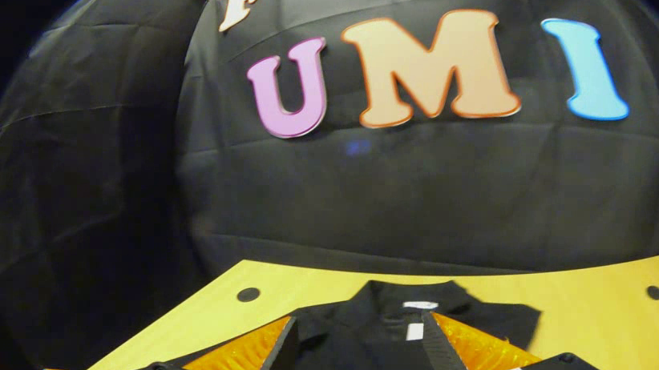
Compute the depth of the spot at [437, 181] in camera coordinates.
Roughly 53.5 cm
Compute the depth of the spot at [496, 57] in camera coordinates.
Roughly 41.7 cm
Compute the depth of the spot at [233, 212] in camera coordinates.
Roughly 83.4 cm
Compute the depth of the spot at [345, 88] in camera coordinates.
Roughly 59.7 cm
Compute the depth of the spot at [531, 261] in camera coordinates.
Roughly 43.7 cm
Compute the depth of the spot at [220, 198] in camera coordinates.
Roughly 85.6 cm
